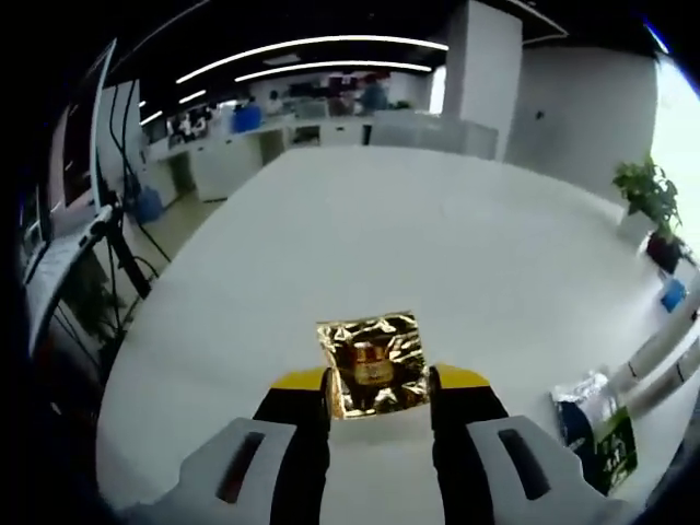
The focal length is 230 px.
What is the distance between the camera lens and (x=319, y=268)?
10.23 inches

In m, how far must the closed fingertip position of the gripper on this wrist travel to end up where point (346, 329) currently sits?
0.025

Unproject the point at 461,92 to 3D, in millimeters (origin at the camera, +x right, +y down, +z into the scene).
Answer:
(912, -1826, 1747)

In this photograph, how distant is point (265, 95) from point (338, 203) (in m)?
5.268

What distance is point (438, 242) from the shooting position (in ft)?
1.017

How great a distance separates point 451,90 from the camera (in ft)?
6.280

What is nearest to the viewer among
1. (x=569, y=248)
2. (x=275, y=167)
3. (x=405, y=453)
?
(x=405, y=453)

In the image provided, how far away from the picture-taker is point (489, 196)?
0.472 metres

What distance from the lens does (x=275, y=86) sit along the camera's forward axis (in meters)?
3.443

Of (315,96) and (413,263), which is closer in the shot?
(413,263)

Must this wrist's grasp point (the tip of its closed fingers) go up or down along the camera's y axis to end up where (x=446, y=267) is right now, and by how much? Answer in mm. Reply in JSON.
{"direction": "up", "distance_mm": 53}

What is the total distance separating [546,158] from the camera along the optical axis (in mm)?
1945

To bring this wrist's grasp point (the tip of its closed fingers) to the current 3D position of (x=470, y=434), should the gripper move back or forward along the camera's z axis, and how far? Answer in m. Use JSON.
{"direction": "back", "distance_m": 0.073}

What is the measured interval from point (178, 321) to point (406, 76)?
552.9 cm

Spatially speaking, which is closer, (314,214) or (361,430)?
(361,430)

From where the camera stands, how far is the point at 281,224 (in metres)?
0.334

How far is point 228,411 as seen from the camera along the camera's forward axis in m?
0.129

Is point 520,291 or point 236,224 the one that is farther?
point 236,224

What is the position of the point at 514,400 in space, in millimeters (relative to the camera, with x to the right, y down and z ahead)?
(118, 109, 143)

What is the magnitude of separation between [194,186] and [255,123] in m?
1.307

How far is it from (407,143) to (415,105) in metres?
4.403

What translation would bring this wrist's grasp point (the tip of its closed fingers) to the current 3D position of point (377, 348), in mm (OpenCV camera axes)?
(6, -4, 7)

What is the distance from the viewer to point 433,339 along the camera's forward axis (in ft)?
0.636

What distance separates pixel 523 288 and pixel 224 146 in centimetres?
256.0

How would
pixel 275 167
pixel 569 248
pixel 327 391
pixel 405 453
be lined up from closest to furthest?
pixel 327 391 → pixel 405 453 → pixel 569 248 → pixel 275 167

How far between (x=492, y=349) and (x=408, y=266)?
0.134 meters

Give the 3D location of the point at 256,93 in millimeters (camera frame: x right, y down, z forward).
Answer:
(-2508, -3792, 3443)
